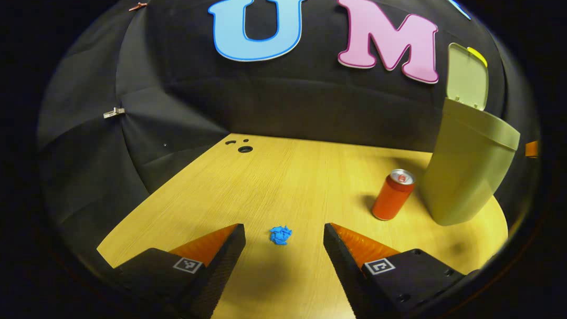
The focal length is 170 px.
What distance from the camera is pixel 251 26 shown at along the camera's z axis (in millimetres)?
354

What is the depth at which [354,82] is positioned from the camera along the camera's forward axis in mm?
432

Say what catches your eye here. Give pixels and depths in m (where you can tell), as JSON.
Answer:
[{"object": "orange pop can", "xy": [393, 194], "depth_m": 0.253}, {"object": "blue crumpled paper", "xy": [281, 235], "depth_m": 0.270}, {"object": "wooden desktop", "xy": [283, 178], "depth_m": 0.427}, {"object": "pale green bin", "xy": [469, 171]}]

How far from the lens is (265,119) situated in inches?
23.21

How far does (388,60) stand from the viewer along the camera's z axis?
0.347 metres

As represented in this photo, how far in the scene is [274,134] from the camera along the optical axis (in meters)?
0.625

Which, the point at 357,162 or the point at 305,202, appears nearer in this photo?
the point at 305,202

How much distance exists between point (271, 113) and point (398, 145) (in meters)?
0.499

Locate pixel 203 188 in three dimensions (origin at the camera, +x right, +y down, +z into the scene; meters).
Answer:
(-0.196, 0.084, 0.377)

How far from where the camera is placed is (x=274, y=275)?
198 mm

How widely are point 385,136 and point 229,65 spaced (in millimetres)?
613

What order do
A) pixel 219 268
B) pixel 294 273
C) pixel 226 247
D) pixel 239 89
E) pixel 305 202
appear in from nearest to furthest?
pixel 219 268 < pixel 226 247 < pixel 294 273 < pixel 305 202 < pixel 239 89

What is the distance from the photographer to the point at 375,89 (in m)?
0.426

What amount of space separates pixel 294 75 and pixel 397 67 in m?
0.336

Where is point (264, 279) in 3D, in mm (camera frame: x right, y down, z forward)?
(-28, 205, 190)

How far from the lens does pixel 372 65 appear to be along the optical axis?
1.233ft

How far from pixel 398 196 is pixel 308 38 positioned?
51.2cm

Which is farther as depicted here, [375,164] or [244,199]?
[375,164]
